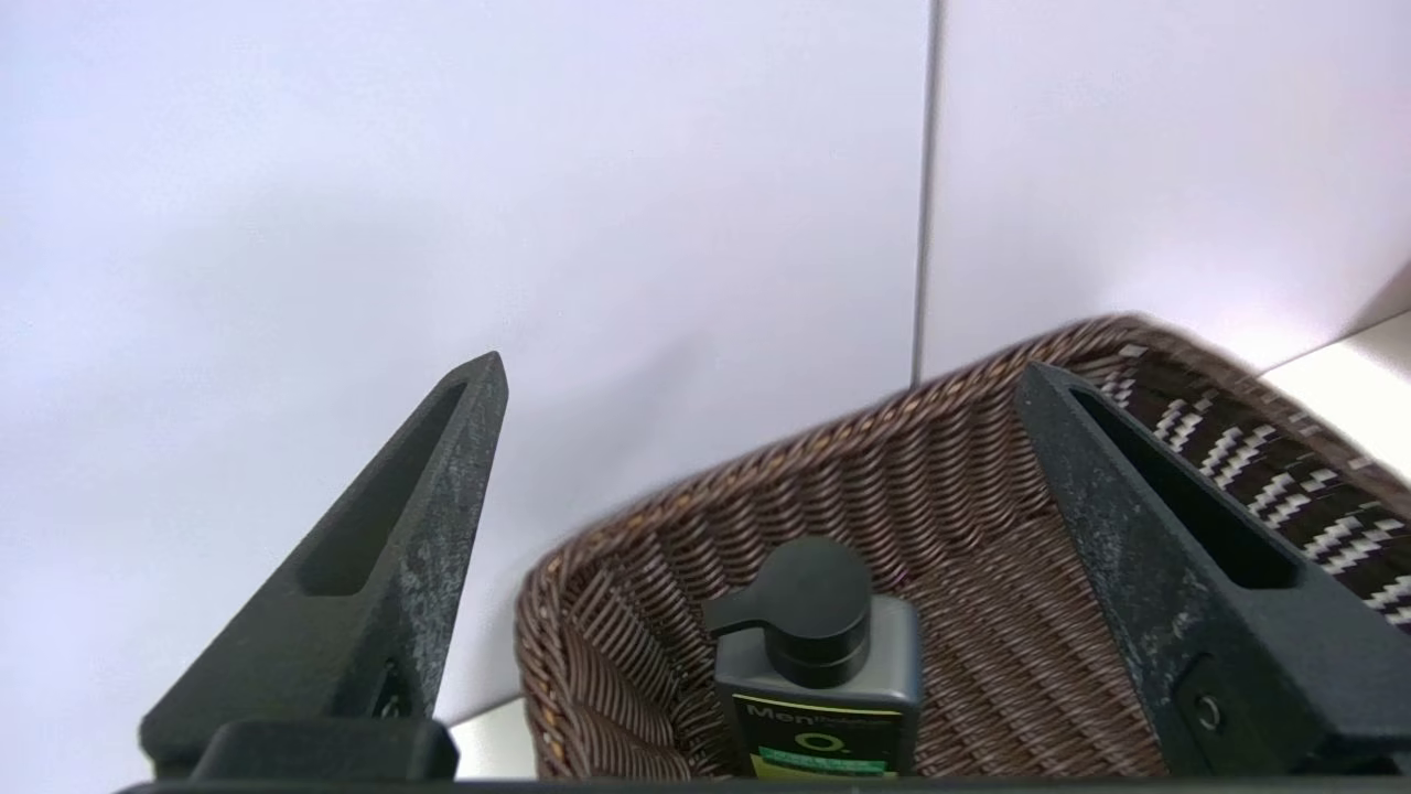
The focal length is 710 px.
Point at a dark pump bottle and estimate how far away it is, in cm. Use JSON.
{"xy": [818, 661], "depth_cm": 19.7}
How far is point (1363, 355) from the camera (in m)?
0.40
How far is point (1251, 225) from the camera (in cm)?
31.6
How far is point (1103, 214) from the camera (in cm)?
27.7
